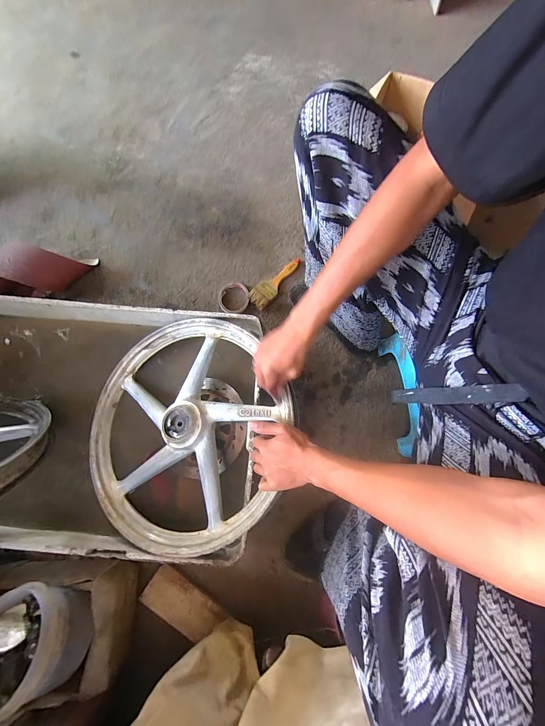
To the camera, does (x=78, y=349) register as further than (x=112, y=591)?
Yes

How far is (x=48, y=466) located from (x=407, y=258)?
2.732 ft

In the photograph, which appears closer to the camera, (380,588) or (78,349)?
(380,588)

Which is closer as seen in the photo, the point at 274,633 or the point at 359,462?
the point at 359,462

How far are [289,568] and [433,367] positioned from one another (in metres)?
0.49

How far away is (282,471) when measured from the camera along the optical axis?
0.44 metres

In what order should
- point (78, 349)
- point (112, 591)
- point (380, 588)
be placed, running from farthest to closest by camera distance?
point (78, 349) > point (112, 591) > point (380, 588)

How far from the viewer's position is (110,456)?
59.4 centimetres

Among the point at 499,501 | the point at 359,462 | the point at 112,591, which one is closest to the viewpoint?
the point at 499,501

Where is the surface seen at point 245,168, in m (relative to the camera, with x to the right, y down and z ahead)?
(-0.085, -0.622, 0.888)

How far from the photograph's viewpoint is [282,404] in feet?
1.68

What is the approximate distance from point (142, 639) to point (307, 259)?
84.6 cm

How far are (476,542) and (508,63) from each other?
356 millimetres

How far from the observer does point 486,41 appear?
0.21 m

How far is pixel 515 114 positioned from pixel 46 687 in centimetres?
89.8

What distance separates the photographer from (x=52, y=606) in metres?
0.45

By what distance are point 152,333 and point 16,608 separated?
53.3 centimetres

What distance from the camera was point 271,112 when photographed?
0.95 meters

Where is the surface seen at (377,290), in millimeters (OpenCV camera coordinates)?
(172, -119, 457)

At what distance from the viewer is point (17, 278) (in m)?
0.68

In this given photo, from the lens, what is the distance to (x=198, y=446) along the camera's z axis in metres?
0.54

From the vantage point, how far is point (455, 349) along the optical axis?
41.1cm

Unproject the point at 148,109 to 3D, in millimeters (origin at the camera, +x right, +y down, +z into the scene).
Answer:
(-469, -958, 1052)
